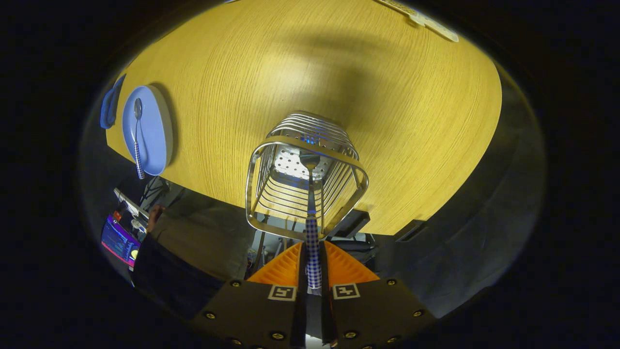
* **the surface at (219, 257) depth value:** 0.310m.
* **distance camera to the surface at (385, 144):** 0.185m.
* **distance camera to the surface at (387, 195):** 0.240m.
